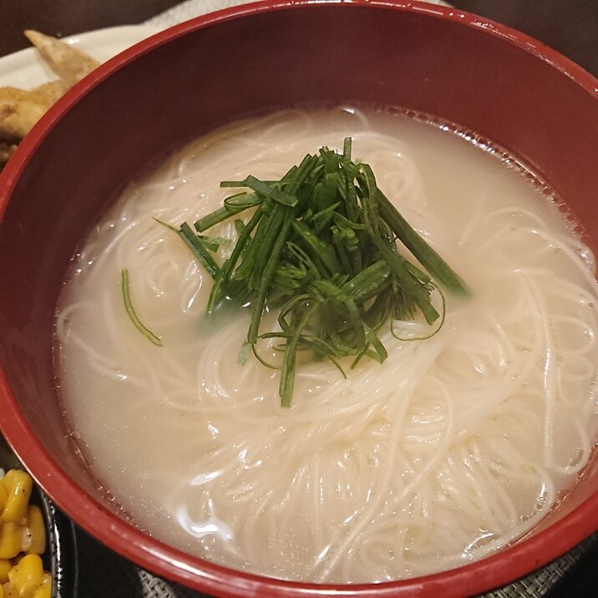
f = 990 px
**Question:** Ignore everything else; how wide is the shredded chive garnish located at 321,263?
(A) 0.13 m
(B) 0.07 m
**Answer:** B

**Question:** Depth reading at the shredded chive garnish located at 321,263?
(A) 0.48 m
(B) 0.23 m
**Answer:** B

